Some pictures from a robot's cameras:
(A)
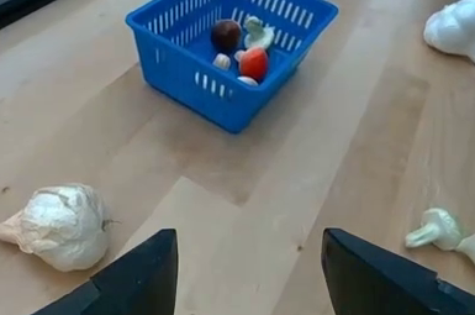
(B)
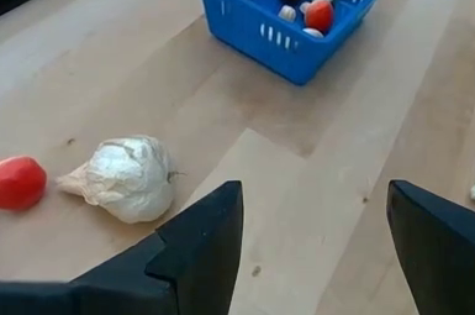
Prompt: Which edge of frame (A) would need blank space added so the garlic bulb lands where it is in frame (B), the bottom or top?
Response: bottom

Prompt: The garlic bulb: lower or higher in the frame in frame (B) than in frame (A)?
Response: higher

